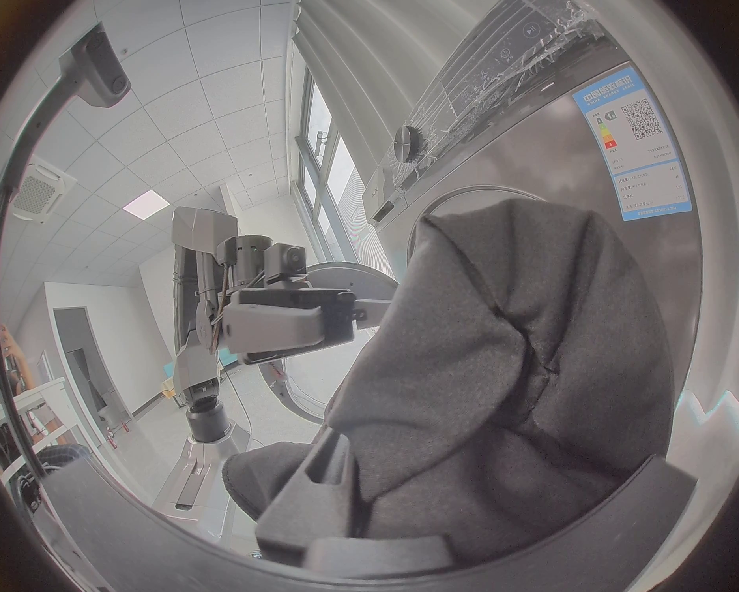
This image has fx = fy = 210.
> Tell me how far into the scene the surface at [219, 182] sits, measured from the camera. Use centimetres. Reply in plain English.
The distance between the lens and the surface at [219, 182] is 251.5 centimetres.
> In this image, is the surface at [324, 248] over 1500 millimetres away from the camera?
Yes.
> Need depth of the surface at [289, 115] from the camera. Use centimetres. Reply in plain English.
The surface at [289, 115] appears at a camera distance of 199.8 centimetres.
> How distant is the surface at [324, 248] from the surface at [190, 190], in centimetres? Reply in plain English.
Between the surface at [190, 190] and the surface at [324, 248], the distance is 244.4 centimetres.
